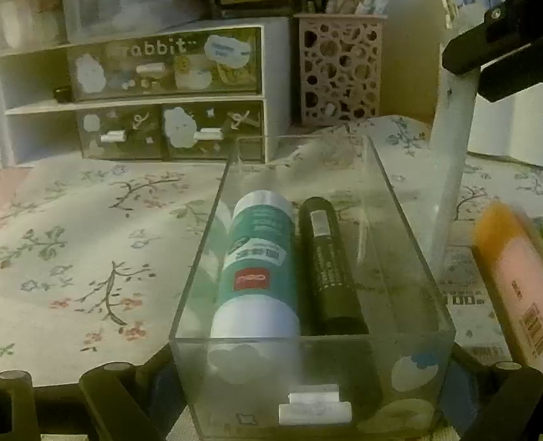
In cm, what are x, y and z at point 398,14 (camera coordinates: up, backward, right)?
(19.0, -40.3, 11.3)

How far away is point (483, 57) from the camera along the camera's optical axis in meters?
0.170

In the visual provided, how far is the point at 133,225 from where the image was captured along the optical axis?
25.3 cm

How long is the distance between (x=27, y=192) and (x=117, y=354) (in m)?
0.193

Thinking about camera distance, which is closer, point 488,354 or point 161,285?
point 488,354

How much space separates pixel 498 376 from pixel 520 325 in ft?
0.241

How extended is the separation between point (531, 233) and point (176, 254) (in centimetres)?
16.3

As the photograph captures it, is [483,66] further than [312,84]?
No

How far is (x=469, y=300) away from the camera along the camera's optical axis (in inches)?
7.34

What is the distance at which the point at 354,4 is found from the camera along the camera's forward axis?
355 mm

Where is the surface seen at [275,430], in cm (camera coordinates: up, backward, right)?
(-5.9, -12.7, 0.0)

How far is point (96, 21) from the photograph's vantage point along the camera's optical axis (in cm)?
28.8

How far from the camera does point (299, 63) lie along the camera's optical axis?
38.4 cm

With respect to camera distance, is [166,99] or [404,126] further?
[404,126]

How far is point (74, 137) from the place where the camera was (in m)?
0.383

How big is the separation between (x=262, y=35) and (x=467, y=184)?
161 millimetres

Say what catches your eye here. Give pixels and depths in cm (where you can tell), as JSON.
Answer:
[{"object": "floral tablecloth", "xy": [14, 288], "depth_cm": 20.8}, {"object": "dark marker", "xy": [330, 278]}, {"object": "pink perforated pen cup", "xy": [340, 66], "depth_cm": 38.0}, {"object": "stick", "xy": [450, 159], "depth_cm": 19.3}, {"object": "clear tray", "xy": [408, 249]}, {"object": "orange-capped pink tube", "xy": [531, 294], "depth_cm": 15.4}]

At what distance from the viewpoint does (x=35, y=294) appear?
0.665ft
